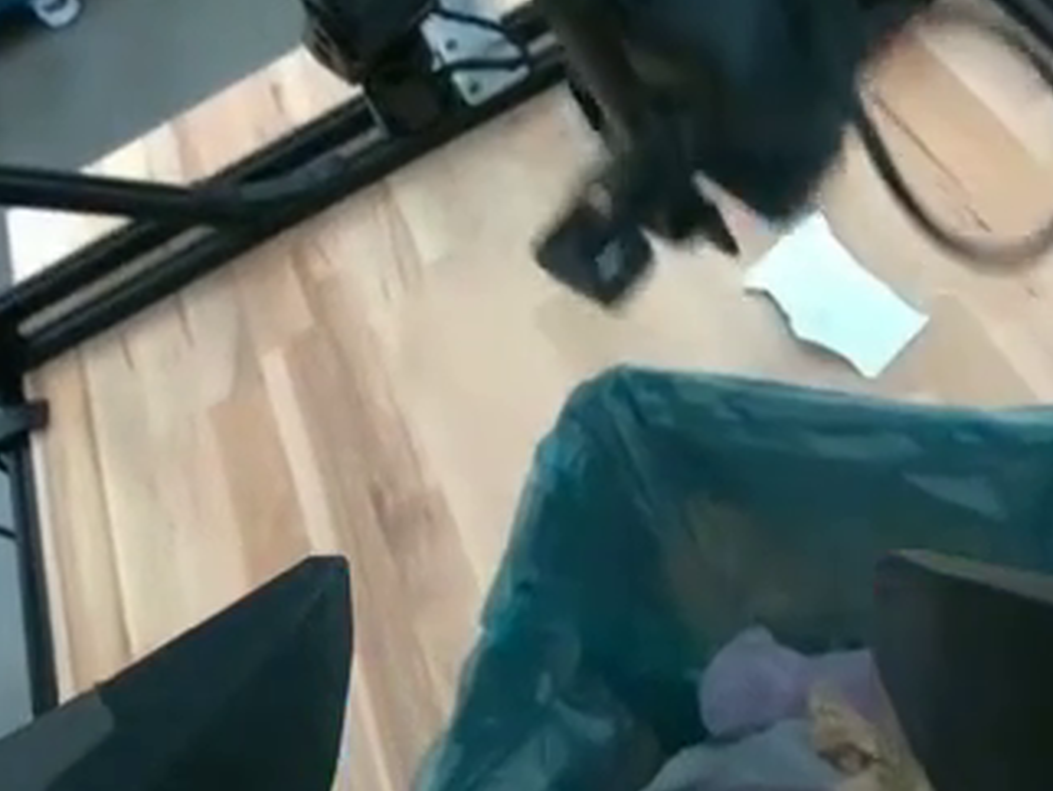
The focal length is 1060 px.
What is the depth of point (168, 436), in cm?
73.4
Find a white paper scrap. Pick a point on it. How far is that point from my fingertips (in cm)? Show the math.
Where the fingertips would meet: at (614, 592), depth ≈ 10.9 cm
White paper scrap: at (851, 318), depth ≈ 60.5 cm
Forward = object depth − fingertip depth = 60.5 − 10.9 = 49.6 cm
Right of the fingertips ≈ 18.4 cm
Down from the fingertips ≈ -7.2 cm
Distance = √(forward² + right² + down²) = √(49.6² + 18.4² + (-7.2)²) = 53.4 cm
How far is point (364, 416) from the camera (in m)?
0.685
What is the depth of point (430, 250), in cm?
73.6
